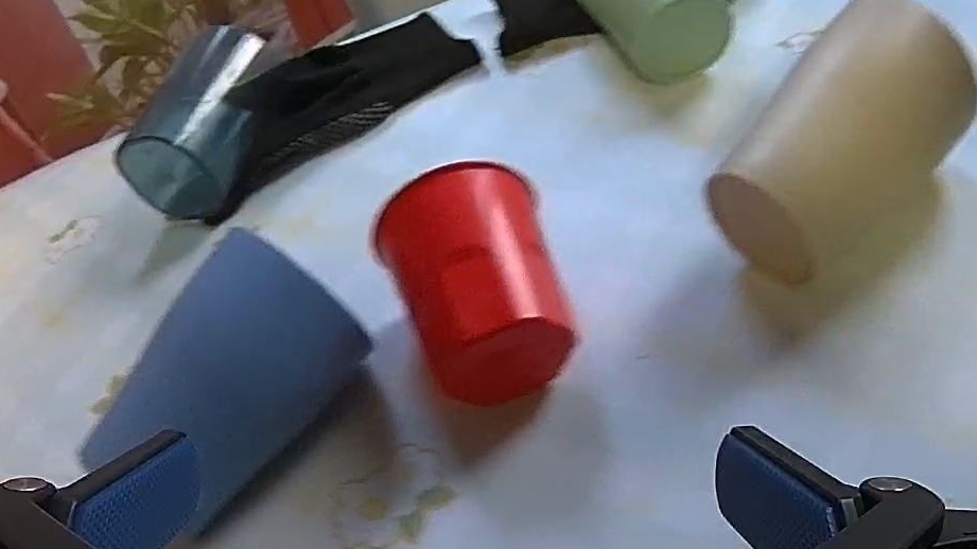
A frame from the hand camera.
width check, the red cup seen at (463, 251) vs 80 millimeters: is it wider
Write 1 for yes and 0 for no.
0
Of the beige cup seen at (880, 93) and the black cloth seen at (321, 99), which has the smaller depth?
The beige cup
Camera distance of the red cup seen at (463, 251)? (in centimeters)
25.8 centimeters
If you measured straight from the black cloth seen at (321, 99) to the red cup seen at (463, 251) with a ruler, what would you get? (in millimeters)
217 millimeters
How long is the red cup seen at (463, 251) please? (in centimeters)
8.3 centimeters
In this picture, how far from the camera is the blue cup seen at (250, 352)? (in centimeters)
25.3 centimeters
